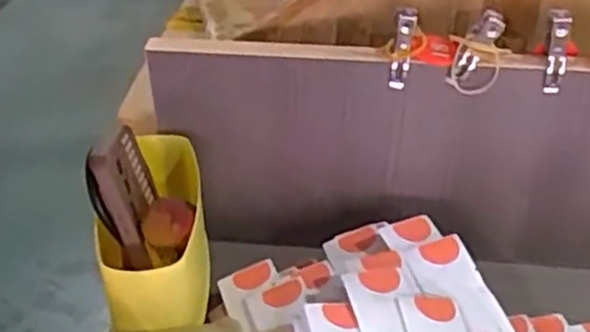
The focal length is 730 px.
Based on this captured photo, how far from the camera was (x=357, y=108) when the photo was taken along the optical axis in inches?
22.54

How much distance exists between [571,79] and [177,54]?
29.4cm

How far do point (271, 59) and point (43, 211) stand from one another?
146.7cm

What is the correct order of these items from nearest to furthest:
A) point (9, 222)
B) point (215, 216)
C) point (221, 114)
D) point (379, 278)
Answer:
point (379, 278) → point (221, 114) → point (215, 216) → point (9, 222)

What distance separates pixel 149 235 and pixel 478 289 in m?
0.24

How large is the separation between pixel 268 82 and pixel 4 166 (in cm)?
159.5

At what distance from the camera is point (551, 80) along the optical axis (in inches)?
21.22

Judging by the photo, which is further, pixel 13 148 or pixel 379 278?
pixel 13 148

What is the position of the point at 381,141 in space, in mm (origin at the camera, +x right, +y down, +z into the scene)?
(69, -19, 588)

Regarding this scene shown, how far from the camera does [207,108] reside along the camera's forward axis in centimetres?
58.6

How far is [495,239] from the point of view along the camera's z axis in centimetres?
64.5

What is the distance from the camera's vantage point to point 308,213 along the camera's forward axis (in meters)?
0.64

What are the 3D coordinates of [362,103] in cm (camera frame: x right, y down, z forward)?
(5.3, -4.9, 56.9)

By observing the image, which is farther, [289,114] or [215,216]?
[215,216]

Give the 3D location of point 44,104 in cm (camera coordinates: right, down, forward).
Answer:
(-75.9, -18.6, 222.0)

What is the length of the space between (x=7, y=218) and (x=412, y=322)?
5.194ft

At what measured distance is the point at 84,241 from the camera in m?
1.76

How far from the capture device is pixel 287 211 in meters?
0.64

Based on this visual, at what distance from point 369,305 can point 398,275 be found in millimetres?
35

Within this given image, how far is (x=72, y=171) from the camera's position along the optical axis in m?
1.92

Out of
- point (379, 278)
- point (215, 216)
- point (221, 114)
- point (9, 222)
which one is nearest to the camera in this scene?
point (379, 278)

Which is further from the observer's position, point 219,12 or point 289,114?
point 219,12

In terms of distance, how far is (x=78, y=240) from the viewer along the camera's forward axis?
5.811ft
